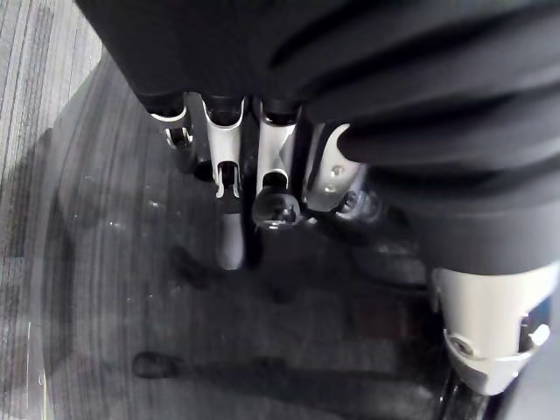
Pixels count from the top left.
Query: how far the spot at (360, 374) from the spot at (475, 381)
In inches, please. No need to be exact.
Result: 4 in.
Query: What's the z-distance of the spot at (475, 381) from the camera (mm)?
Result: 74 mm.
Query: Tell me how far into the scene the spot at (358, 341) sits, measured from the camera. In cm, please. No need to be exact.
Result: 17 cm.
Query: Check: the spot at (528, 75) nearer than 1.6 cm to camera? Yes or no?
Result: No.
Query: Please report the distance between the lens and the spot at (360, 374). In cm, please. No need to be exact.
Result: 16 cm.
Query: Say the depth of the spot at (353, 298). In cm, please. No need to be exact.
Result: 12 cm.
